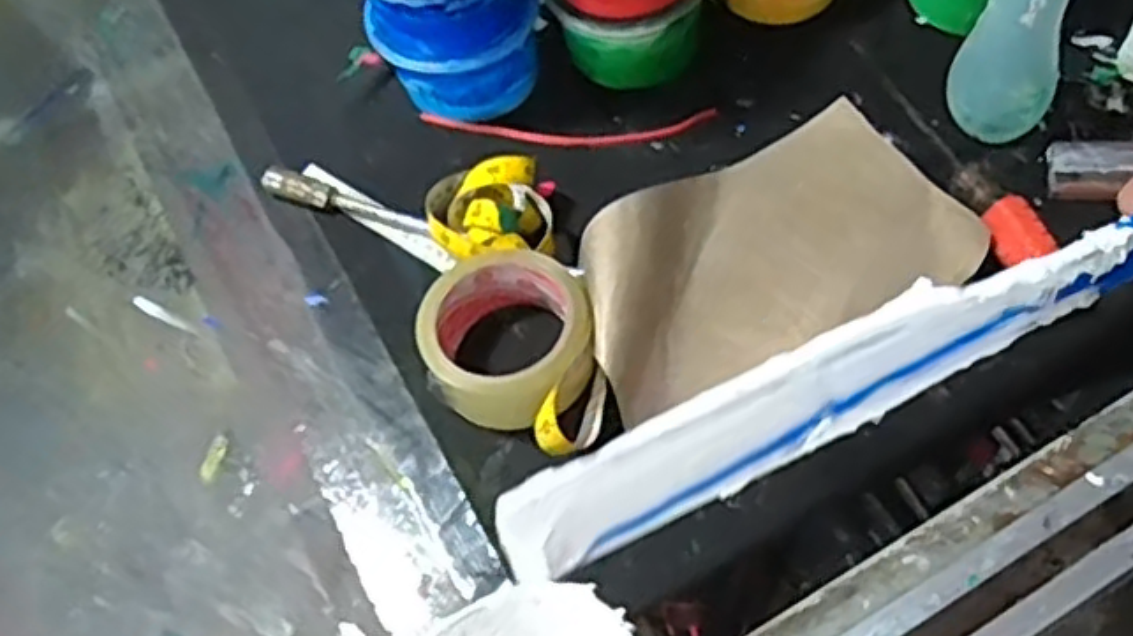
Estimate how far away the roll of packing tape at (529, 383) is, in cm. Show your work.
Opposite edges: (504, 251), (504, 432)
Actual size: about 10.6 cm
Size in the image = 432 - 251 = 181 px
Focal length: about 990 px
Distance = focal length * actual size / size in the image = 990 * 10.6 / 181 = 58.0 cm
